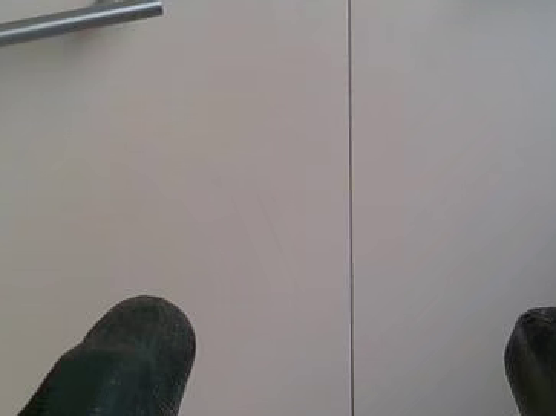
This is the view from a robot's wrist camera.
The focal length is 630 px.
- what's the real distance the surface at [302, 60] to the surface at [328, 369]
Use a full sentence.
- The segment joining the surface at [302, 60] and the surface at [328, 369] has a length of 36.8 cm.
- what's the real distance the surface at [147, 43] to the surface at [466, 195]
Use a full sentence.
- The segment joining the surface at [147, 43] and the surface at [466, 195] has a length of 31.2 cm.
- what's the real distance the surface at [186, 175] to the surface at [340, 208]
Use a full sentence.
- The segment joining the surface at [186, 175] and the surface at [340, 208] has a length of 13.9 cm.
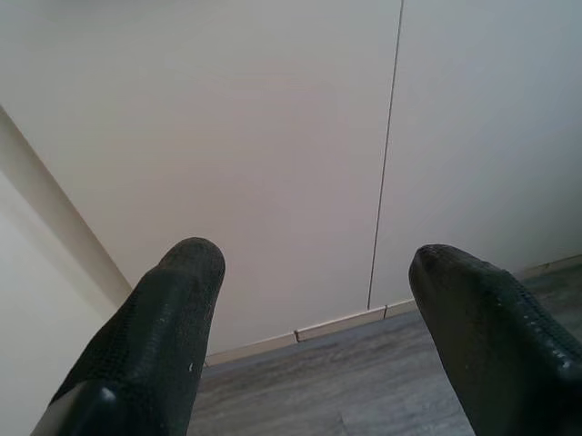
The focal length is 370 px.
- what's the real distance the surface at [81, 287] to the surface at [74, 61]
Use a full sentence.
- The segment joining the surface at [81, 287] and the surface at [74, 61] has a length of 28.5 cm.
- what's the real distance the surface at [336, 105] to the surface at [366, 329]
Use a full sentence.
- The segment joining the surface at [336, 105] and the surface at [366, 329] has a length of 57.0 cm.
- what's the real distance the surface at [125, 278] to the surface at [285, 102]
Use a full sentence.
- The segment joining the surface at [125, 278] and the surface at [285, 102] has a length of 35.4 cm.
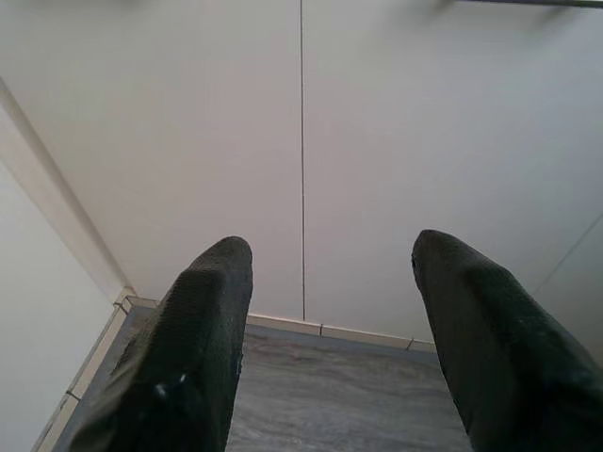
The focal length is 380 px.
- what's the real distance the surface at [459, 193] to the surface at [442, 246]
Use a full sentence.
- The segment joining the surface at [459, 193] and the surface at [442, 246] has a length of 44.8 cm.
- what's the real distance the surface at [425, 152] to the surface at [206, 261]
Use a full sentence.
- The segment joining the surface at [425, 152] and the surface at [206, 261] has a length of 43.0 cm.
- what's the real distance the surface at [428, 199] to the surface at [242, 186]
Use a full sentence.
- The segment joining the surface at [428, 199] and the surface at [242, 186] has a length of 26.5 cm.
